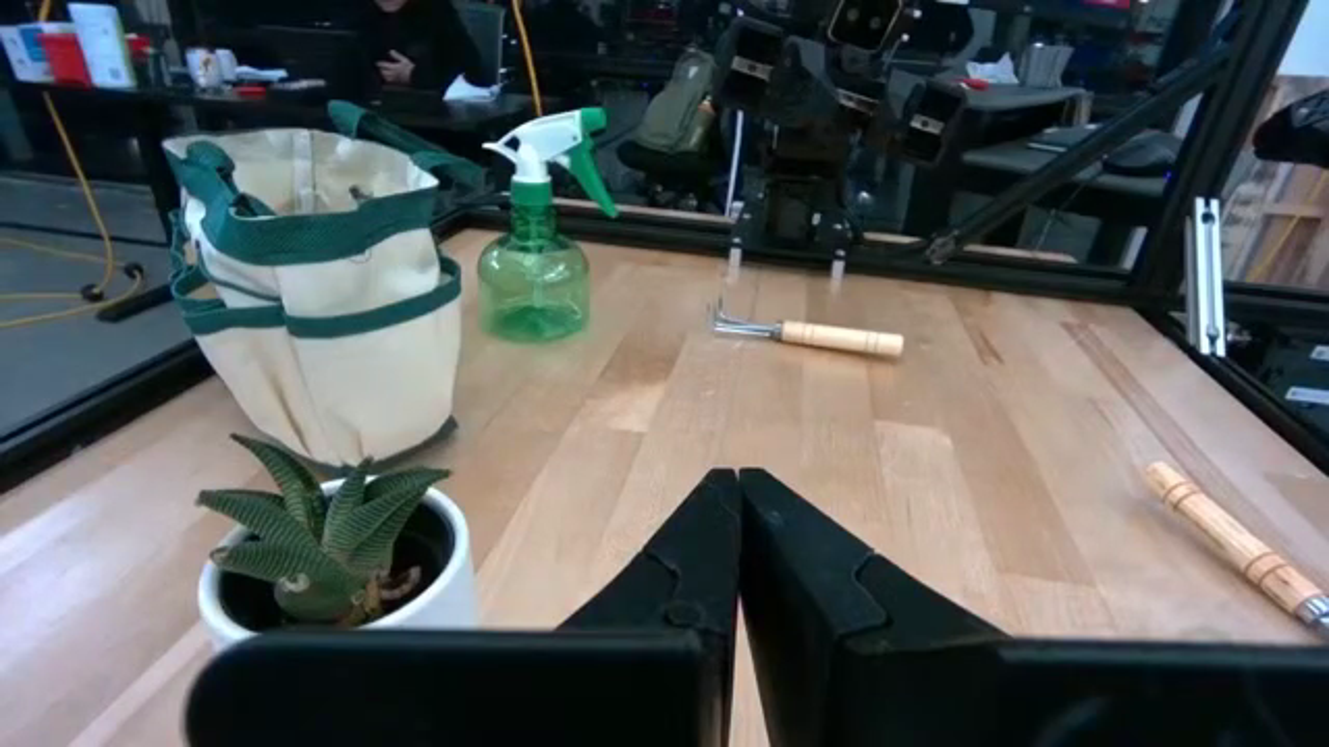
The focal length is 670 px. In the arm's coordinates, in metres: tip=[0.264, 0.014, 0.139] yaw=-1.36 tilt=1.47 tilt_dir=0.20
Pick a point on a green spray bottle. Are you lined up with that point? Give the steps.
Green spray bottle: pixel (532, 260)
Where the gripper would land, going straight down: below the picture
Gap right in the picture ≈ -0.106 m
Gap up in the picture ≈ 0.395 m
Picture right, in the arm's axes = (cos(yaw), sin(yaw)) = (cos(-1.36), sin(-1.36)) = (0.209, -0.978)
Picture up, in the arm's axes = (-sin(yaw), cos(yaw)) = (0.978, 0.209)
Move = gap right × picture right + gap up × picture up = -0.106 × (0.209, -0.978) + 0.395 × (0.978, 0.209) = (0.364, 0.186) m
Goal = tip + move = (0.264, 0.014) + (0.364, 0.186) = (0.628, 0.200) m
Length of the move = √(0.364² + 0.186²) = 0.409 m
Lined up (within 0.02 m)? 0.409 ≥ 0.02, so no
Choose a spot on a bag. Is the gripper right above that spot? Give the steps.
Bag: pixel (316, 283)
Where the gripper would land, going straight down: below the picture
Gap right in the picture ≈ -0.146 m
Gap up in the picture ≈ 0.159 m
Picture right, in the arm's axes = (cos(yaw), sin(yaw)) = (cos(-1.36), sin(-1.36)) = (0.209, -0.978)
Picture up, in the arm's axes = (-sin(yaw), cos(yaw)) = (0.978, 0.209)
Move = gap right × picture right + gap up × picture up = -0.146 × (0.209, -0.978) + 0.159 × (0.978, 0.209) = (0.125, 0.176) m
Goal = tip + move = (0.264, 0.014) + (0.125, 0.176) = (0.389, 0.190) m
Length of the move = √(0.125² + 0.176²) = 0.216 m
Lined up (within 0.02 m)? 0.216 ≥ 0.02, so no
